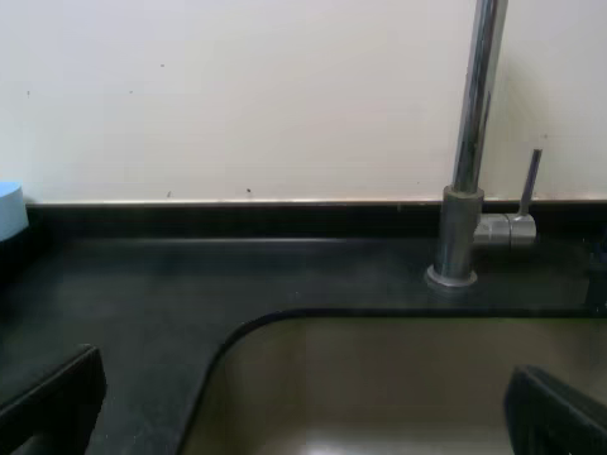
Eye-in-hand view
quick check: the spot at pixel column 385, row 42 or the spot at pixel column 122, row 326 closer to cam?

spot at pixel column 122, row 326

What's the camera's distance to the spot at pixel column 421, row 300? [m] Number only.

0.399

In this picture, how far from the camera is the spot at pixel column 473, row 393? [m] Number only.

0.411

Give the depth of the spot at pixel column 73, row 41 relative to the camera. [m] Number only.

0.443

I'm checking: the spot at pixel column 286, row 57 further than 1 metre from the camera?

nope

